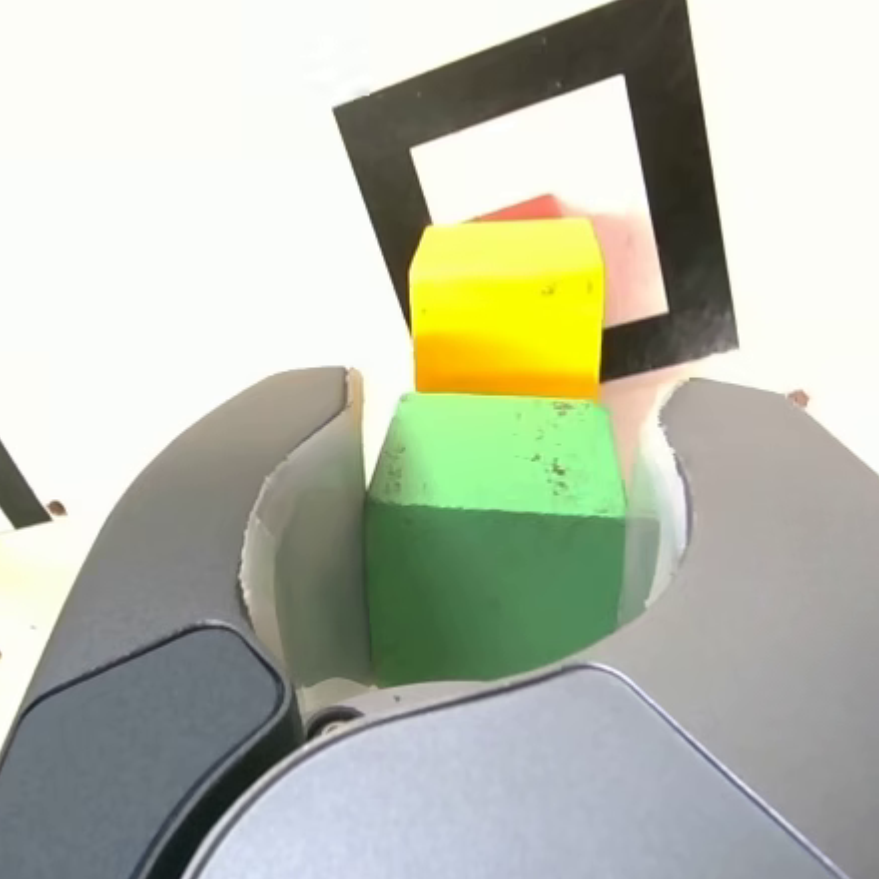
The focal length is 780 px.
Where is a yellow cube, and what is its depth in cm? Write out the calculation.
Location: (510, 308)
Edges: (410, 307), (604, 307)
Apparent size = 604 - 410 = 194 px
Real size ≈ 4.0 cm
Depth = focal length · real size / apparent size = 780 · 4.0 / 194 = 16.1 cm
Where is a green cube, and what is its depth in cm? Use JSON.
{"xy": [488, 526], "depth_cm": 11.0}
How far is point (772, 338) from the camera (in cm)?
23.7
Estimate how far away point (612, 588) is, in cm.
10.9
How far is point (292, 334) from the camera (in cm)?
26.3
